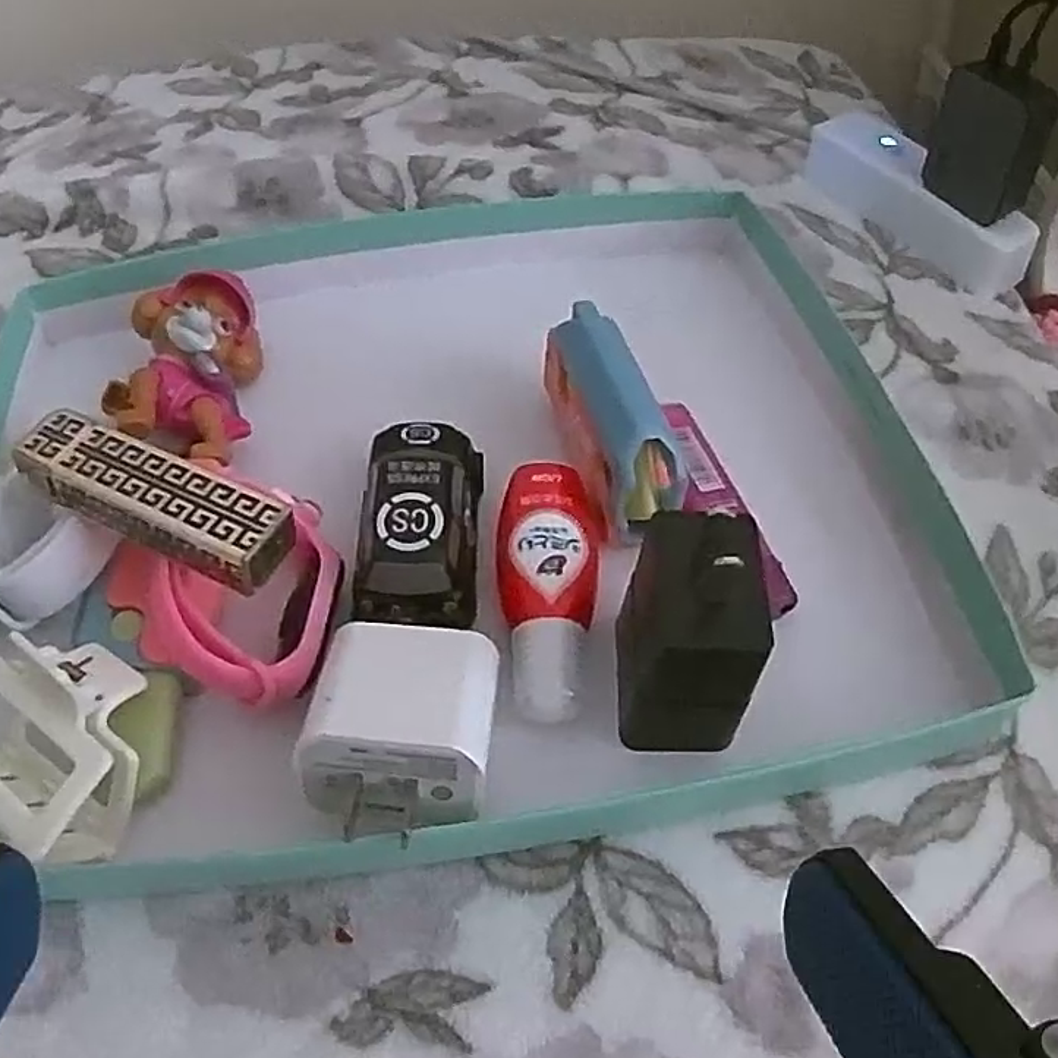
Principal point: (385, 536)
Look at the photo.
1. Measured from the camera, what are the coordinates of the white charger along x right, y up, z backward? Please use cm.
(-0.1, -2.8, -19.5)
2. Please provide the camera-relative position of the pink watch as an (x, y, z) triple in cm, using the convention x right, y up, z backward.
(-5.6, -0.4, -22.2)
